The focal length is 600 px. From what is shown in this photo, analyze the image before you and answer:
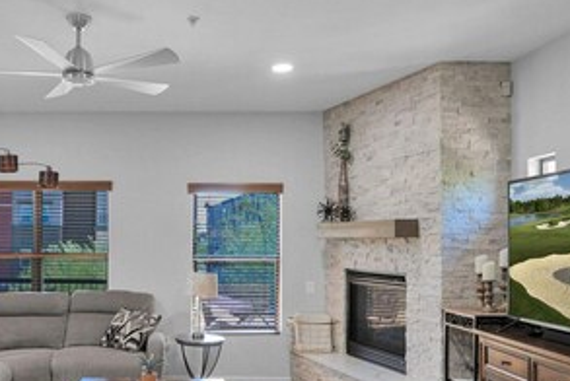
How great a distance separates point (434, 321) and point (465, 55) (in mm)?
2008

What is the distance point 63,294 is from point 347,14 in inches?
145

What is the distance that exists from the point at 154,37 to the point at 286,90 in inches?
72.5

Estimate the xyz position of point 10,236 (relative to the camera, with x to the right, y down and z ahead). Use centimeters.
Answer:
(-292, 48, 594)

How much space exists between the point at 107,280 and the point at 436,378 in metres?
3.27

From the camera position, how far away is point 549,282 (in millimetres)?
3801

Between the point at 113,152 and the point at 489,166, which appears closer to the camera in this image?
the point at 489,166

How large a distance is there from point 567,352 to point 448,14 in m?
2.02

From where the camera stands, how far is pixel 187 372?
19.5 feet

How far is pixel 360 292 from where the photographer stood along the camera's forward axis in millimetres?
6053

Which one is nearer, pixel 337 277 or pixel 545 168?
pixel 545 168

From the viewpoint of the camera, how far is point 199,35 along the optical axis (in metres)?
4.02

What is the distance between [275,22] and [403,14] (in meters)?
0.75

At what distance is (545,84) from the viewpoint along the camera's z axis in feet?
15.3

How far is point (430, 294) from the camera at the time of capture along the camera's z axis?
16.4 ft

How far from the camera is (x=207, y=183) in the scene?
20.7 feet

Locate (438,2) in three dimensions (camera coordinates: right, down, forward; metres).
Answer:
(0.82, -1.05, 3.76)

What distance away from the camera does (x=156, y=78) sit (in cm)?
499

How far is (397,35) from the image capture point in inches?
170

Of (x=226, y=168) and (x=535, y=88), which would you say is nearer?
(x=535, y=88)

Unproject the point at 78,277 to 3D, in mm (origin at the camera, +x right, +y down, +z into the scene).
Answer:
(-2204, 924, 6074)
